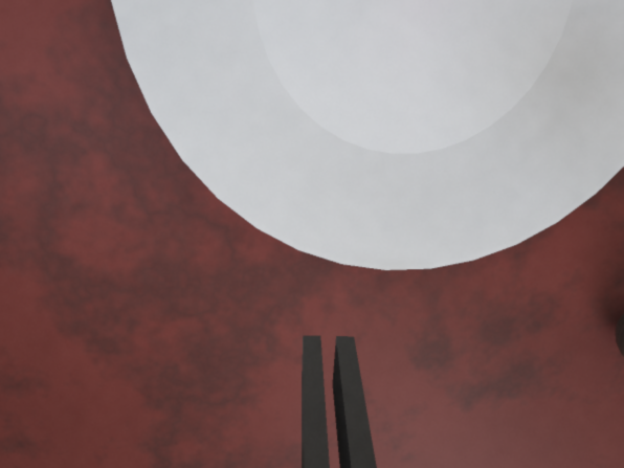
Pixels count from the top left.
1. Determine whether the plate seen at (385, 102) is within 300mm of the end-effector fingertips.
Yes
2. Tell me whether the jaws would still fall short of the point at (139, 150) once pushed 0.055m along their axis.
Yes
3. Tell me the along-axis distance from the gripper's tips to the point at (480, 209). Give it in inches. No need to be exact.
3in in the pointing direction.
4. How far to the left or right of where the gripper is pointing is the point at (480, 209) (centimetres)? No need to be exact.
Just about 8cm right.
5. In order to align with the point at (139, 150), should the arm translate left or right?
From what I can see, left.
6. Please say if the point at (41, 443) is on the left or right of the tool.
Left, no doubt.
